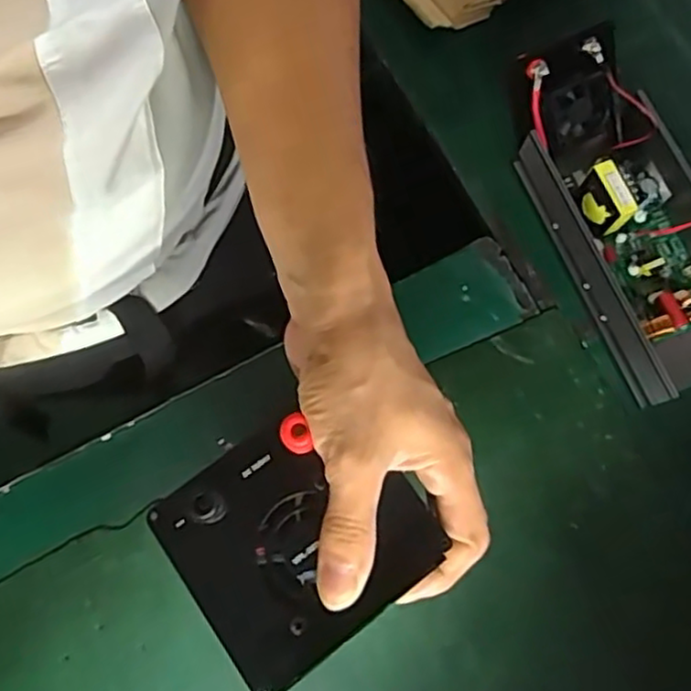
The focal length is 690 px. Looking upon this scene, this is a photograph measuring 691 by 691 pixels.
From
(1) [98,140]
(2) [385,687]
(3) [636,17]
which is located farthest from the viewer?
(3) [636,17]

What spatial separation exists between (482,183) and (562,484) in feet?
0.804

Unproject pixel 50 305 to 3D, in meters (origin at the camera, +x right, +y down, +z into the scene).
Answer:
(-0.154, -0.022, 0.360)

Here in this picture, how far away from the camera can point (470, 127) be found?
0.560 m

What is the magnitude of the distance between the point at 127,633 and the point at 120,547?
0.057 m

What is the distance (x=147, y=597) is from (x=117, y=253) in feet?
0.879

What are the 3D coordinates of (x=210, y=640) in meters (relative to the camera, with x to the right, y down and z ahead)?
(-0.092, 0.198, 0.491)

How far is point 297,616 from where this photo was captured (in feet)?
0.957

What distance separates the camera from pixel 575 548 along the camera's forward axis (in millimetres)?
514

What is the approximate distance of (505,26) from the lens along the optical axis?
557 mm

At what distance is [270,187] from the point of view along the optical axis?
0.301m

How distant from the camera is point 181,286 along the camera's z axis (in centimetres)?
45.7

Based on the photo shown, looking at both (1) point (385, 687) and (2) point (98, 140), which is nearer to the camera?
(2) point (98, 140)

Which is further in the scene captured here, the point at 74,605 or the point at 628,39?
the point at 628,39

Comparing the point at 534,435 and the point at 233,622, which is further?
the point at 534,435

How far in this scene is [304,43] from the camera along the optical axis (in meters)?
0.294

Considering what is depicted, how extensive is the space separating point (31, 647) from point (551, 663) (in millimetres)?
360

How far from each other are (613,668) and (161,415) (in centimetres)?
36.7

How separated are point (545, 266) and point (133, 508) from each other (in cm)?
37.0

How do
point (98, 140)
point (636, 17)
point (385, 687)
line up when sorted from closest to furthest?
point (98, 140) < point (385, 687) < point (636, 17)

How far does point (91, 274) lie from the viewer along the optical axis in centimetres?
35.5

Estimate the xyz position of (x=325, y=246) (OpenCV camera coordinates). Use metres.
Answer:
(-0.008, -0.042, 0.284)

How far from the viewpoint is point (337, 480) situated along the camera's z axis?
28.1cm
